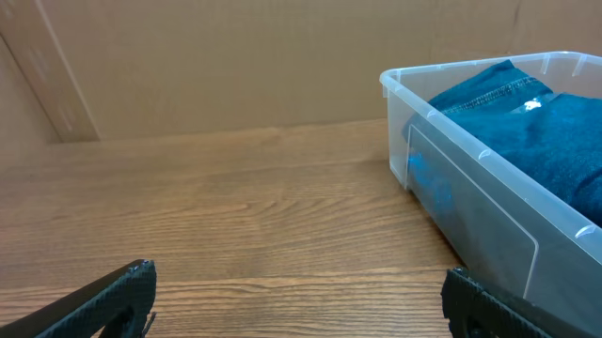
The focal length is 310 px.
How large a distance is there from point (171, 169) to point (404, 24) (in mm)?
472

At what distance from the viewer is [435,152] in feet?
0.965

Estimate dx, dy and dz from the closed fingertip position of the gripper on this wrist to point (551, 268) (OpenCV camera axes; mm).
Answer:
(147, 24, 81)

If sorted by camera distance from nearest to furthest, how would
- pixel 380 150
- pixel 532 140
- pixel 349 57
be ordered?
pixel 532 140 < pixel 380 150 < pixel 349 57

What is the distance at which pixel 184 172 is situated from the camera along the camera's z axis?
496 millimetres

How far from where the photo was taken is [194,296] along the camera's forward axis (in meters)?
0.291

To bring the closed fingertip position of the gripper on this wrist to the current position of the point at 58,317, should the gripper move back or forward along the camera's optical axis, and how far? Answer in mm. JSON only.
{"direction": "back", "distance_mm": 36}

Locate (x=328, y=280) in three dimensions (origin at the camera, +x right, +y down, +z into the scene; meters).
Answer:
(0.026, 0.106, 0.294)

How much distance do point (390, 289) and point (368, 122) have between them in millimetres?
383

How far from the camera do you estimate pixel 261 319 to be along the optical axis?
26.4 centimetres

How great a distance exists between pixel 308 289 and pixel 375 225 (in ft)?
0.374

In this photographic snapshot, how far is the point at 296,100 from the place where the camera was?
0.597 m

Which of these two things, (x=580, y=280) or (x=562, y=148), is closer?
(x=580, y=280)

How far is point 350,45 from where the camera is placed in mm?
547

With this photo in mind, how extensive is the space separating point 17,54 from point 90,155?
217 millimetres

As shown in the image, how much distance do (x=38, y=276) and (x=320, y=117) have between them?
1.594 feet

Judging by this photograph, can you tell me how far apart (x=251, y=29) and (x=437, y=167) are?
1.328 ft

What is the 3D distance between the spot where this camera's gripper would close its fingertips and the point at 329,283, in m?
0.211

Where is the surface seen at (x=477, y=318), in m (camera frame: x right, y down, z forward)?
(0.046, 0.039, 0.079)

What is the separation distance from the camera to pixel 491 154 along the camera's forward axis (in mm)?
208

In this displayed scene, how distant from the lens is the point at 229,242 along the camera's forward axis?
1.146ft

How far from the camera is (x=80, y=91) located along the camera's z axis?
58.9 centimetres

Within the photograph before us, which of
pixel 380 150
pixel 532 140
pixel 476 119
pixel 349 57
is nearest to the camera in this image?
pixel 532 140

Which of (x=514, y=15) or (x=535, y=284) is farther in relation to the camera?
(x=514, y=15)

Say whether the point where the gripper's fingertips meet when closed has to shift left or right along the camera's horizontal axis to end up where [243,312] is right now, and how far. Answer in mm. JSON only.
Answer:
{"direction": "left", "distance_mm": 52}

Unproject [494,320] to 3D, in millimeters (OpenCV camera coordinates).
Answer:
(46, 36, 72)

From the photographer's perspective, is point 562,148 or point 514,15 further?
point 514,15
